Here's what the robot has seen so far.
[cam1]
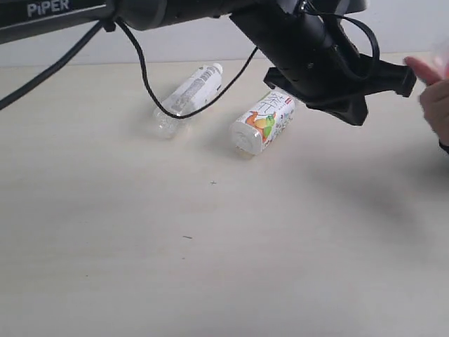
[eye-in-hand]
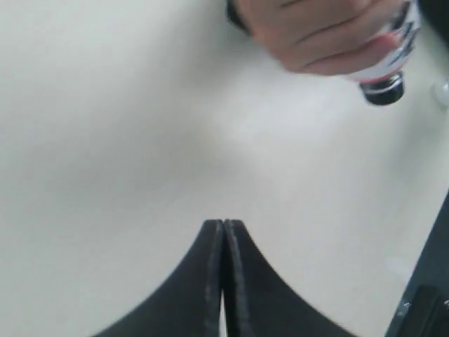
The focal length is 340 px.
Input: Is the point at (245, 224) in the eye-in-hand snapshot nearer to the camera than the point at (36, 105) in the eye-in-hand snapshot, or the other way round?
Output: The point at (36, 105) in the eye-in-hand snapshot.
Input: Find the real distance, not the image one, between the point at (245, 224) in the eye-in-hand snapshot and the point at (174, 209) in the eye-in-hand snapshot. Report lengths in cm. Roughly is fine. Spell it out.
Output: Seven centimetres.
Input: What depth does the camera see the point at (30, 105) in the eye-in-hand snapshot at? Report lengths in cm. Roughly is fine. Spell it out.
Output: Twenty-seven centimetres.
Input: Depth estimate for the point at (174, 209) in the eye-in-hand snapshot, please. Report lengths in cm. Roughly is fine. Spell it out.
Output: Thirty centimetres.
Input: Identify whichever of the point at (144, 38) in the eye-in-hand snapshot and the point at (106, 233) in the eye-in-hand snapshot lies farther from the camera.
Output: The point at (144, 38) in the eye-in-hand snapshot.
